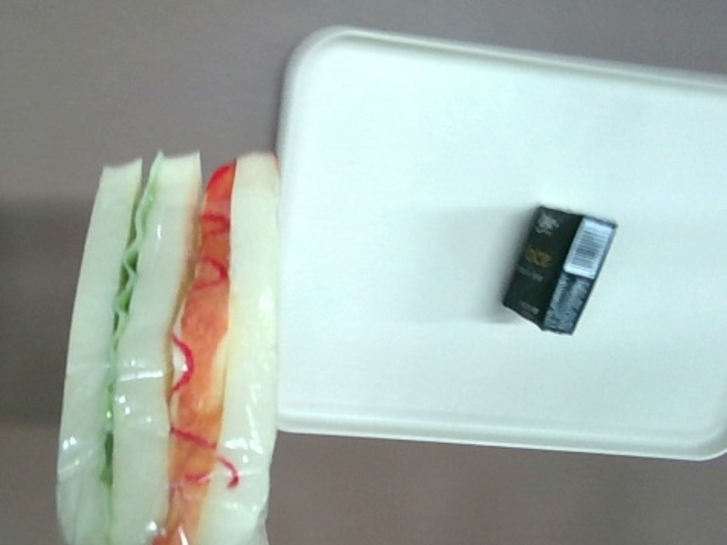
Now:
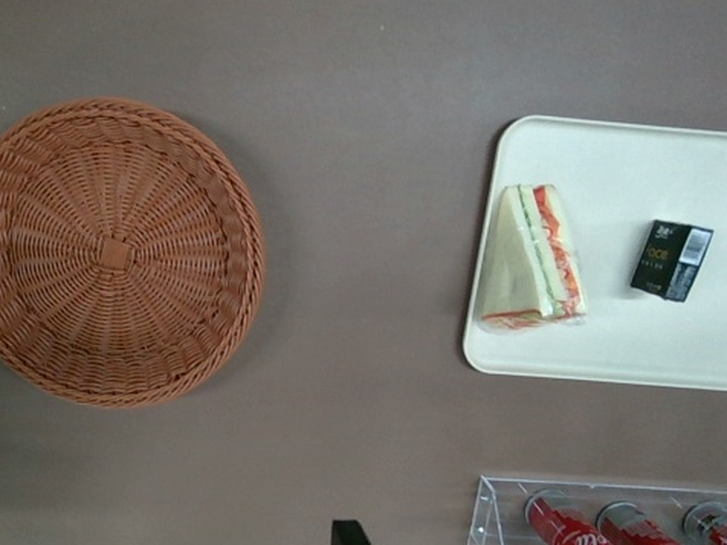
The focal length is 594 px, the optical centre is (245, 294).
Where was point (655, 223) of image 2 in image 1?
[539, 209]
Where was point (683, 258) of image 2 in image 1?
[570, 267]
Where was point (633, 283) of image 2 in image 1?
[506, 299]
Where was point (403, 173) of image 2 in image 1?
[142, 118]
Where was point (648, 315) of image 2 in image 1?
[529, 347]
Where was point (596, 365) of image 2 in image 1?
[454, 419]
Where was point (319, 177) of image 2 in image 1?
[4, 122]
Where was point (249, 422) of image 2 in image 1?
out of view
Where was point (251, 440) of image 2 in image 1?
out of view
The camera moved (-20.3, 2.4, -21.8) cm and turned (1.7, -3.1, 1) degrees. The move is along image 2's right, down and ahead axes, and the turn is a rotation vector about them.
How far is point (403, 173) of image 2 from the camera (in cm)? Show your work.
Match in image 1: (142, 118)
Lens distortion: small
Without the rotation = (142, 118) rotated by (-1.7, 3.1, -1) degrees = (173, 140)
Disparity in x = 173 - 403 = -230 px
Pixels from centre = 173 - 245 = -72 px
Depth = (focal length · move right - pixels from centre · move ahead) / disparity = (594 · (-20.3) - (-72) · (-21.8)) / (-230) = (-12058.2 - 1569.6) / (-230) = -13627.8 / (-230) = 59.3 cm
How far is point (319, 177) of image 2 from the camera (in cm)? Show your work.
Match in image 1: (4, 122)
Lens distortion: small
Without the rotation = (4, 122) rotated by (-1.7, 3.1, -1) degrees = (40, 148)
Disparity in x = 40 - 319 = -279 px
Pixels from centre = 40 - 245 = -205 px
Depth = (focal length · move right - pixels from centre · move ahead) / disparity = (594 · (-20.3) - (-205) · (-21.8)) / (-279) = (-12058.2 - 4469) / (-279) = -16527.2 / (-279) = 59.2 cm
